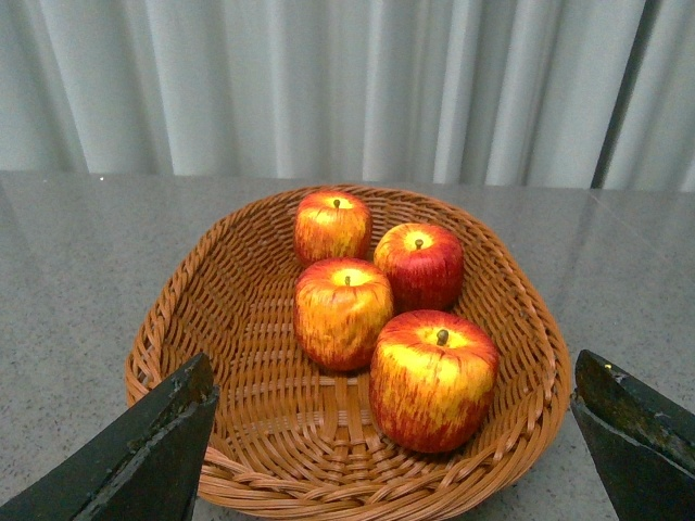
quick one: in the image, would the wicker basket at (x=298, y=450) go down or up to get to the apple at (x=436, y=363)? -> up
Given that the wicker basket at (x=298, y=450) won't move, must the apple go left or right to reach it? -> left
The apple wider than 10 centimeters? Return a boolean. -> False
